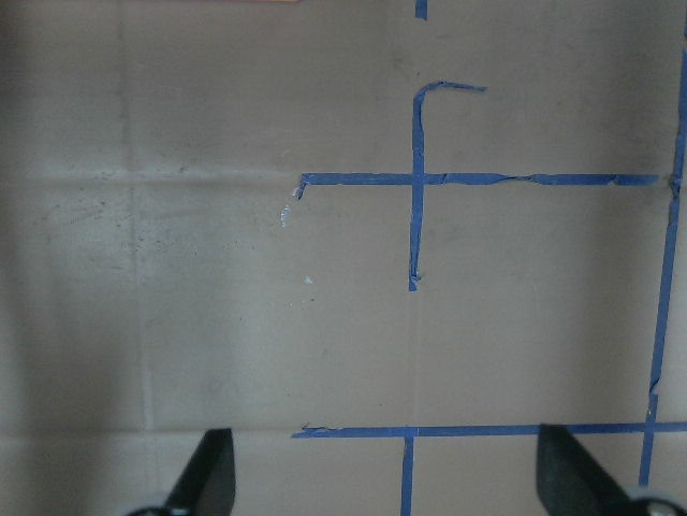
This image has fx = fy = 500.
The distance between the lens and the spot at pixel (x=96, y=29) is 41.6 cm.
From the look of it, the spot at pixel (x=490, y=59) is 43.2 cm from the camera.
The Euclidean distance from the spot at pixel (x=424, y=395) to the spot at pixel (x=514, y=406) measures 9.0 cm.
The range from the camera to the spot at pixel (x=391, y=73) is 43.1 cm.
The depth of the spot at pixel (x=514, y=406) is 48.4 cm.
